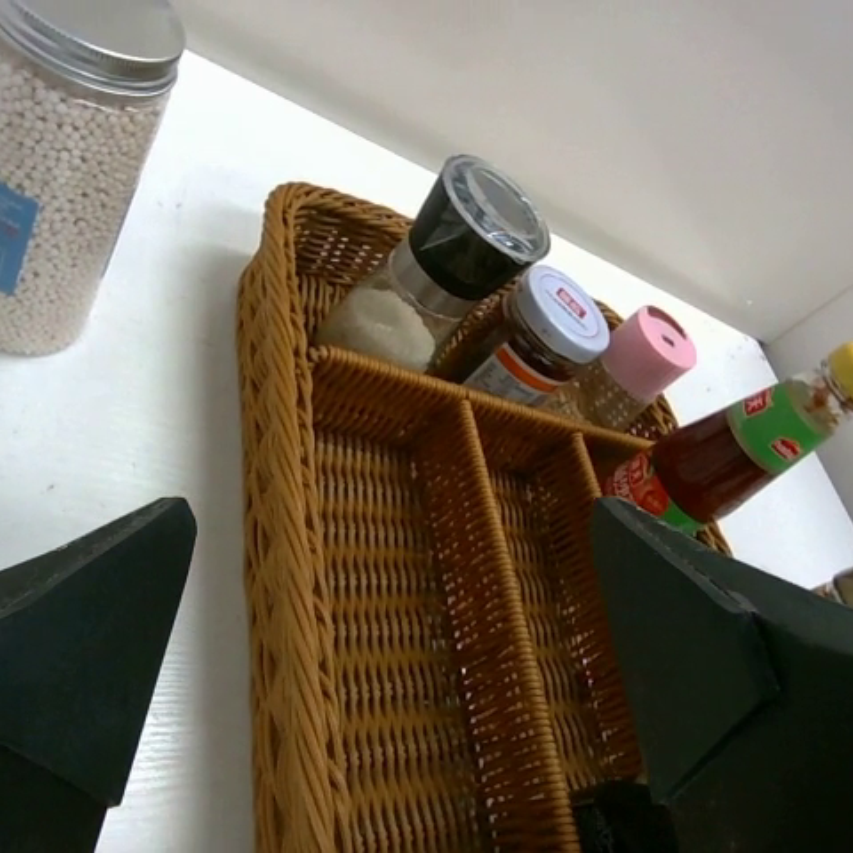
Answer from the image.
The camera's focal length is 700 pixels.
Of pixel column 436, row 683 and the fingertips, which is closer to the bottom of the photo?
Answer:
Pixel column 436, row 683.
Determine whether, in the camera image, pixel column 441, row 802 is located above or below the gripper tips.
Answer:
Below.
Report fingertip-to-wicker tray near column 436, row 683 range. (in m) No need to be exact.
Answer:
0.19 metres.
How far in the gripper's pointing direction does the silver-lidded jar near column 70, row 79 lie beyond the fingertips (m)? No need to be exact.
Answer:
0.13 metres.
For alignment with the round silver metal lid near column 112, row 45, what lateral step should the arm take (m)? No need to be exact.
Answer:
0.08 metres left.
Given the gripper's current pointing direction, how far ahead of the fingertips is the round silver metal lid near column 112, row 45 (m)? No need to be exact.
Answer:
0.14 metres.
